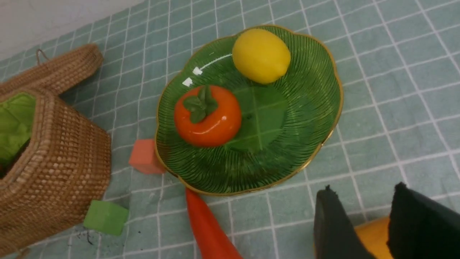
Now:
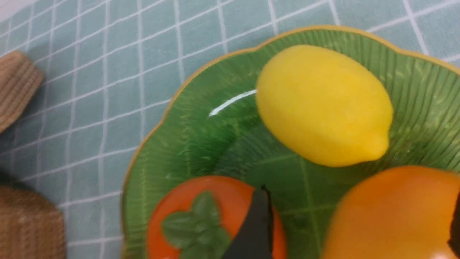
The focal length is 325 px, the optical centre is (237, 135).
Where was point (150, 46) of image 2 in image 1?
[174, 44]
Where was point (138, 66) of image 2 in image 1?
[166, 54]
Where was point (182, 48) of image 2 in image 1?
[193, 43]
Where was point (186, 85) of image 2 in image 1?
[196, 52]
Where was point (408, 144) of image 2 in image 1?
[299, 76]
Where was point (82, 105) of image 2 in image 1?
[127, 76]
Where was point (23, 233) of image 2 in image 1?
[93, 130]
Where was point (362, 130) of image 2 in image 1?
[274, 60]
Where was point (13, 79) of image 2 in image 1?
[90, 54]
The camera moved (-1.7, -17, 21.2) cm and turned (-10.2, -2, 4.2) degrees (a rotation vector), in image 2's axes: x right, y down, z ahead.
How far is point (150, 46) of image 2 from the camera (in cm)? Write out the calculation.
Same point in image 1: (174, 44)
Lens distortion: small
Corrected for the turn = (174, 44) rotated by (10.2, 2, -4.2) degrees = (173, -17)
Disparity in y = -17 - 46 = -63 px
Pixels from centre = -17 - 135 = -152 px
Depth = (focal length · move down - pixels from centre · move ahead) / disparity = (325 · (-17) - (-152) · 21.2) / (-63) = (-5525 - (-3222.4)) / (-63) = -2302.6 / (-63) = 36.5 cm
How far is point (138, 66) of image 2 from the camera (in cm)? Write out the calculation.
Same point in image 1: (166, 54)
Lens distortion: small
Corrected for the turn = (166, 54) rotated by (10.2, 2, -4.2) degrees = (166, -5)
Disparity in y = -5 - 66 = -71 px
Pixels from centre = -5 - 135 = -140 px
Depth = (focal length · move down - pixels from centre · move ahead) / disparity = (325 · (-17) - (-140) · 21.2) / (-71) = (-5525 - (-2968)) / (-71) = -2557 / (-71) = 36.0 cm
